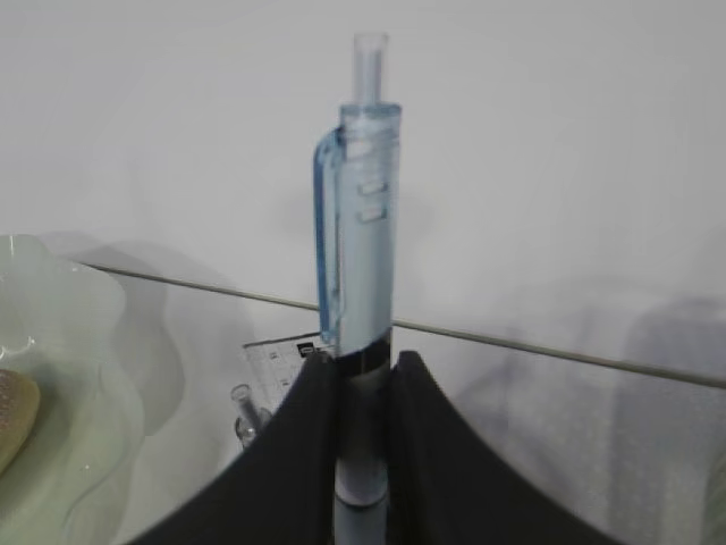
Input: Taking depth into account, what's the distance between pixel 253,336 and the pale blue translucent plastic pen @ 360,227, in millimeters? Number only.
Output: 229
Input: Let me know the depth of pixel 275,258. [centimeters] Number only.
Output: 34.1
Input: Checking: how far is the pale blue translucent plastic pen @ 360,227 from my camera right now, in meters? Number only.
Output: 0.100
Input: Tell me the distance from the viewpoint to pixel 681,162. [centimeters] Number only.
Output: 33.5
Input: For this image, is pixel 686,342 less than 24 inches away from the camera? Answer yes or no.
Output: yes
